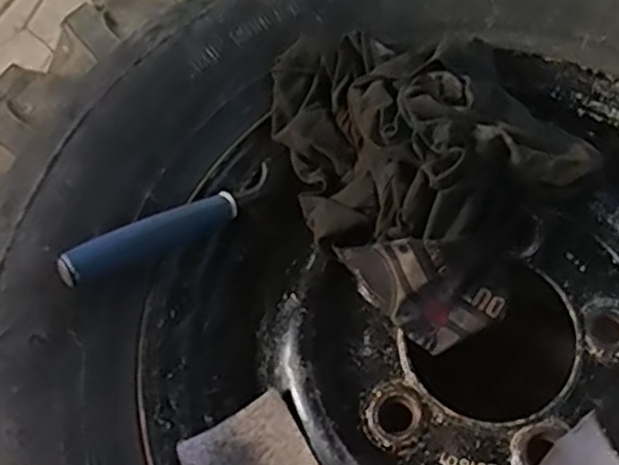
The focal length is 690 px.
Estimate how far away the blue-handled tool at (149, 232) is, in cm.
43.9
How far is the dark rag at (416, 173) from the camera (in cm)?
47.3
